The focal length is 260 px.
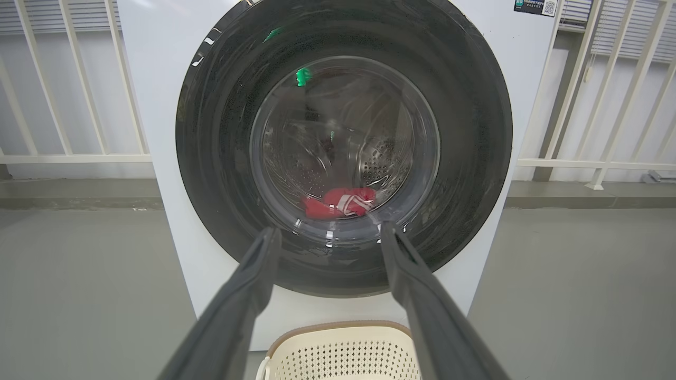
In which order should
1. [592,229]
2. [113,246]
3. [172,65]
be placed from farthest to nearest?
[592,229]
[113,246]
[172,65]

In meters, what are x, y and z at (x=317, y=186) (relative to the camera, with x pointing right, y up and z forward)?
(-0.037, -0.005, 0.480)

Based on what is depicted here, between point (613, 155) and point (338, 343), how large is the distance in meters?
1.58

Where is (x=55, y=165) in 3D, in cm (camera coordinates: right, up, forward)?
(-127.9, 7.9, 111.3)

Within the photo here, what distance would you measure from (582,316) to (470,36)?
2.705ft

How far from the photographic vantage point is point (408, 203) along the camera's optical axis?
443 mm

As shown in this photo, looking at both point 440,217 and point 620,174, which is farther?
point 620,174

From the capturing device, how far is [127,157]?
3.363ft

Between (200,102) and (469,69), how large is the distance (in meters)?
0.34

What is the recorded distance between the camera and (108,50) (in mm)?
857

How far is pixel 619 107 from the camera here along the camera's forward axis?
1.12 meters

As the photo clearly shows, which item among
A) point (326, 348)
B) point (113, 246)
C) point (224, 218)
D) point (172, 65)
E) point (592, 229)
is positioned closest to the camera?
point (172, 65)

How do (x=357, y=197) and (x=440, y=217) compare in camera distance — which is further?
(x=357, y=197)

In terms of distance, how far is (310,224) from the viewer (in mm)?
461

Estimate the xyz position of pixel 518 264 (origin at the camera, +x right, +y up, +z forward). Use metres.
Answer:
(0.613, -0.276, 0.859)

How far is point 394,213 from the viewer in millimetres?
453

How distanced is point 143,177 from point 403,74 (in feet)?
4.26

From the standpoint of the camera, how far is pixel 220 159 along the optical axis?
358mm

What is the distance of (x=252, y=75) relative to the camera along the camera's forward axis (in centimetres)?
32.3

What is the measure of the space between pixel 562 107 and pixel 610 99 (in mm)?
226

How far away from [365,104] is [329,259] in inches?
10.02

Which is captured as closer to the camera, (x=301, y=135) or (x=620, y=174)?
(x=301, y=135)

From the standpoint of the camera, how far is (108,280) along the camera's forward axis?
0.70 metres
